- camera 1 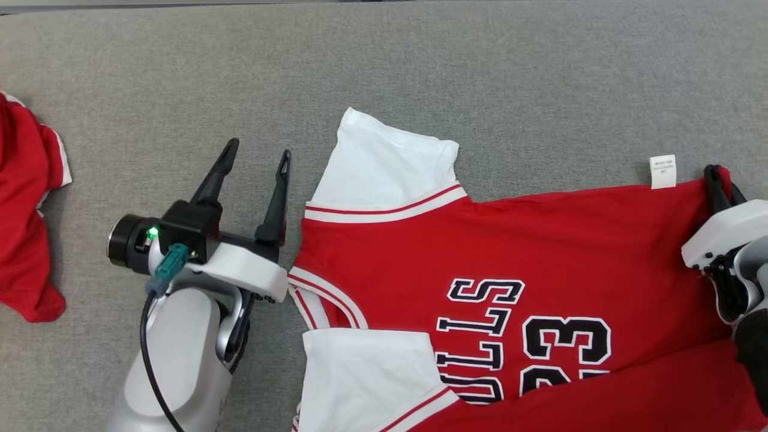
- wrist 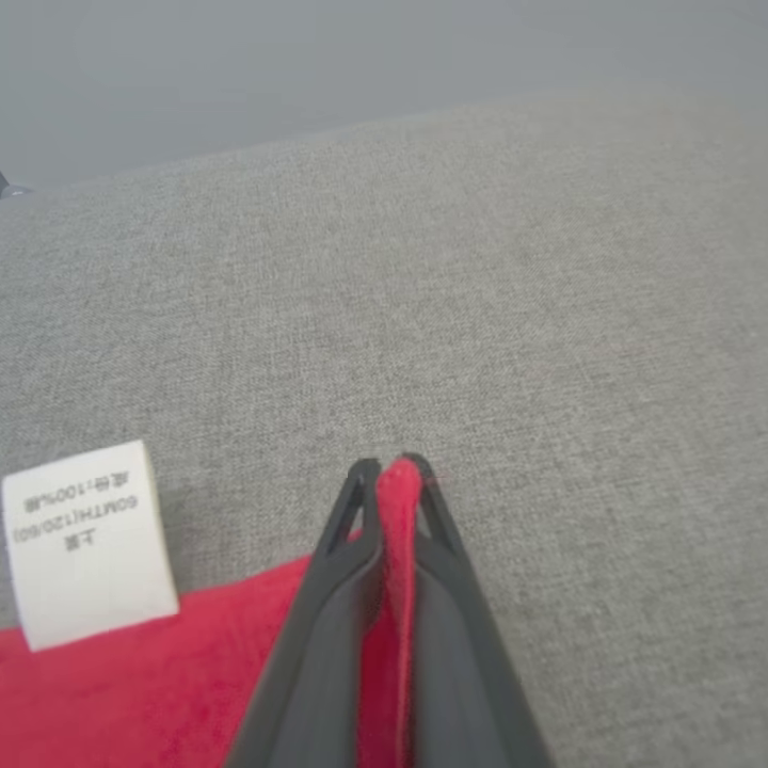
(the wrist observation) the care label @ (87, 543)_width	25 mm
